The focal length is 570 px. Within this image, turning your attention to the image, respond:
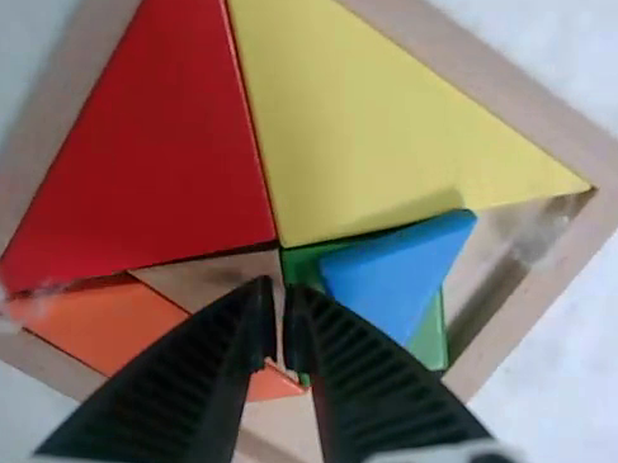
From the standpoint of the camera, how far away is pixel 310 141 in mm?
125

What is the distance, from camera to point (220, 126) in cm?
12.4

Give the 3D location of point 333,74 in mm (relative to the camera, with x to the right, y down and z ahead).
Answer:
(5, -33, 121)

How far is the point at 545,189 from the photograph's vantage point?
132 millimetres

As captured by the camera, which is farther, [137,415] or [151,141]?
[151,141]

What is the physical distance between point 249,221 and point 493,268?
0.062m

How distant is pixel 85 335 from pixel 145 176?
0.139 feet

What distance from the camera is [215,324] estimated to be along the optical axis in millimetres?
113

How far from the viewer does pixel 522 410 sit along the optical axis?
16.2cm

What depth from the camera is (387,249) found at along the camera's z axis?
12.8 cm

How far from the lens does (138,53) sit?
12.0 centimetres

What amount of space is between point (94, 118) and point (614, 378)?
0.487ft

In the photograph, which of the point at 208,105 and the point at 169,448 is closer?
the point at 169,448

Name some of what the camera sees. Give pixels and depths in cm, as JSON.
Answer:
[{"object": "tray", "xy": [55, 100], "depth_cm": 12.6}, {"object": "red triangle", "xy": [156, 152], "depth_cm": 12.6}, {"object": "blue triangle", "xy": [396, 272], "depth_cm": 12.9}, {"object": "yellow triangle", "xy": [371, 126], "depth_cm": 12.5}]

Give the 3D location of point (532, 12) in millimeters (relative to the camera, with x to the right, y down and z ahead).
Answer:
(51, -50, 132)

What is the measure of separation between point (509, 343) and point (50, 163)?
0.391ft

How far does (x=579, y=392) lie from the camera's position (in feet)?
0.530
